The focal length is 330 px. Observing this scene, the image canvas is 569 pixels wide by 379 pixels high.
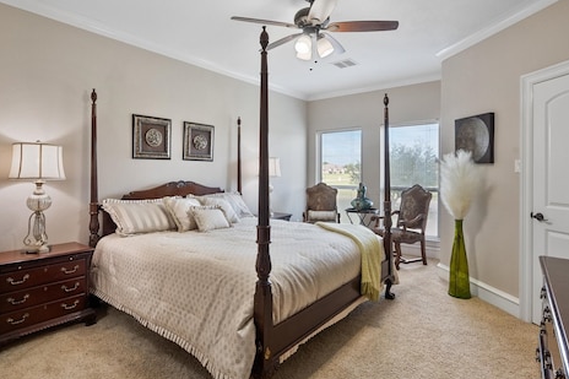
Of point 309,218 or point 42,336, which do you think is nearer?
point 42,336

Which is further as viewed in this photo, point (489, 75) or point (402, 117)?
point (402, 117)

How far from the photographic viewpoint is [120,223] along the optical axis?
3074mm

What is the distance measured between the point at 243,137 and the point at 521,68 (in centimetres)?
337

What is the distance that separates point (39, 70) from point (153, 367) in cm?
268

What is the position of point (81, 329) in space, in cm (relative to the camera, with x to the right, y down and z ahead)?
(-169, 116, 274)

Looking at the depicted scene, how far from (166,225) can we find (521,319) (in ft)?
11.1

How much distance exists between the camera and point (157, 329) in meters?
2.34

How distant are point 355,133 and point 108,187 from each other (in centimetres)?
407

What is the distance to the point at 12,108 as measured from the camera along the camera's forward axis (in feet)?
8.81

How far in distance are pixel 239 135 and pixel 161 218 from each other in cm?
190

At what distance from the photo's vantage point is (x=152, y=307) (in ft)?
7.83

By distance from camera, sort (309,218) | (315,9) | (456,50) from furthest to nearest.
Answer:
(309,218) → (456,50) → (315,9)

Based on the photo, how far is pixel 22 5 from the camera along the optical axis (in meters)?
2.67

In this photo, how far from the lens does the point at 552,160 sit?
2774 mm

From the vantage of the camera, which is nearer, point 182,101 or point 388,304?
point 388,304

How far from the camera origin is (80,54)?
3086mm

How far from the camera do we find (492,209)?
339 cm

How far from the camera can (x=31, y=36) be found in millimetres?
2757

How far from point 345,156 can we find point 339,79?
145 centimetres

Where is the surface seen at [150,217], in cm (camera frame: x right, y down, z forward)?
(-133, 27, 322)

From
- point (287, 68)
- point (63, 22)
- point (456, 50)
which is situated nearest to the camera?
point (63, 22)

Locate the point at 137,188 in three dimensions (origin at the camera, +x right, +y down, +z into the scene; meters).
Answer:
(-1.64, -0.02, 3.62)
